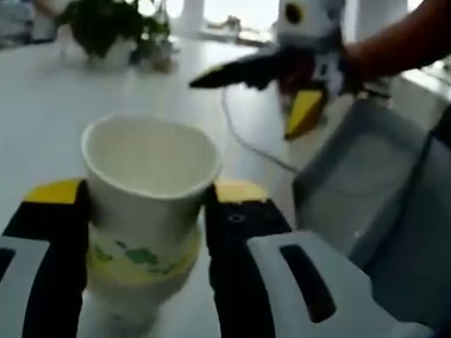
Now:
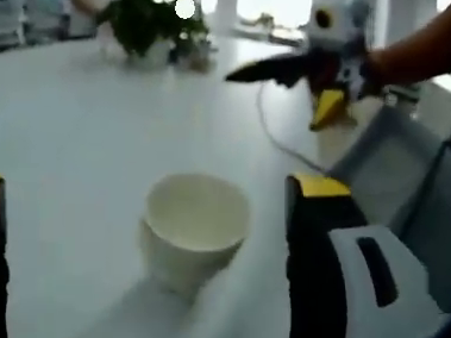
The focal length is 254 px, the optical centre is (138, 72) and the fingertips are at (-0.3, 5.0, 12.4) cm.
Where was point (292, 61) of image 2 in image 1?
[261, 61]
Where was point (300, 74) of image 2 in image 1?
[270, 77]
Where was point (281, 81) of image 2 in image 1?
[251, 84]
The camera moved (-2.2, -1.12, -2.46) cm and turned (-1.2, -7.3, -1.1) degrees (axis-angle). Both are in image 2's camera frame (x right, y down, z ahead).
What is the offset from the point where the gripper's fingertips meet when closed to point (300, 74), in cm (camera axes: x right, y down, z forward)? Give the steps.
Match in image 1: (270, 77)
Lens distortion: too large to triangulate
Depth ≈ 27.8 cm
Right of the camera ≈ 20.9 cm
Down from the camera ≈ 0.3 cm
From the fingertips = (right, down, depth) − fingertips = (20.9, 0.3, 27.8) − (-0.3, 5.0, 12.4) = (21.2, -4.7, 15.4) cm
Between the fingers? no
